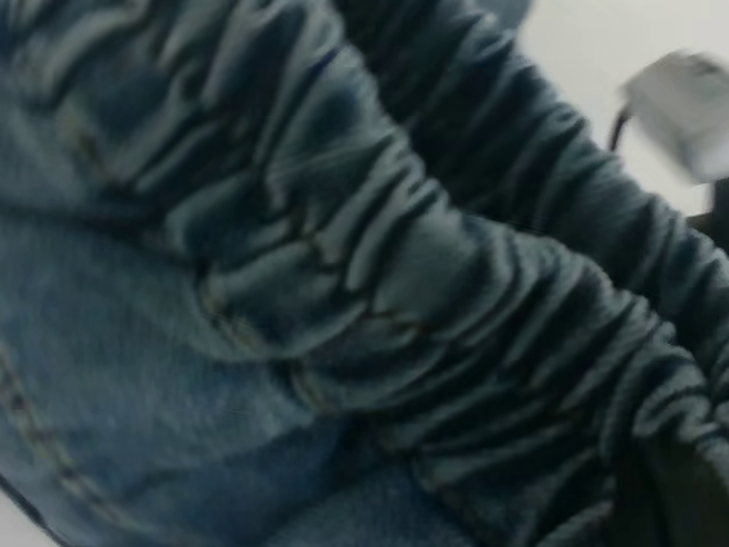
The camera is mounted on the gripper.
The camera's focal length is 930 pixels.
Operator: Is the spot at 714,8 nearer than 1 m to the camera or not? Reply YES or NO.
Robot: YES
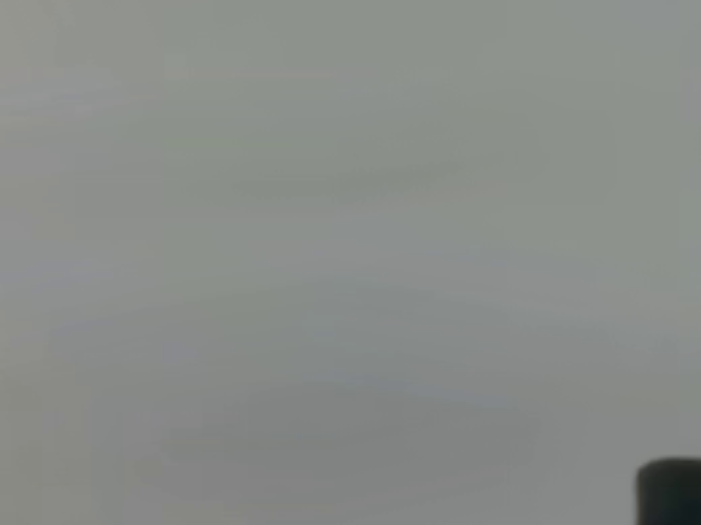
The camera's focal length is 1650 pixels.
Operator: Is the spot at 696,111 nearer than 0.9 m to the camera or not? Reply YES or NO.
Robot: YES
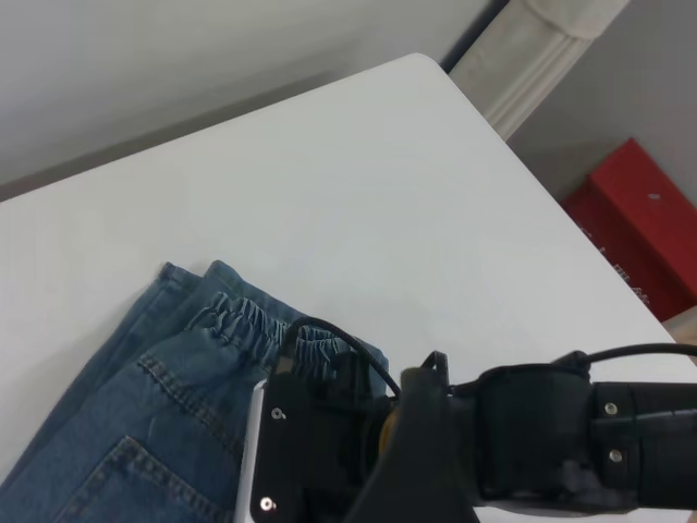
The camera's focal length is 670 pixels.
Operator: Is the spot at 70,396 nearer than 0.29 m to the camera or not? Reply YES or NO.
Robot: NO
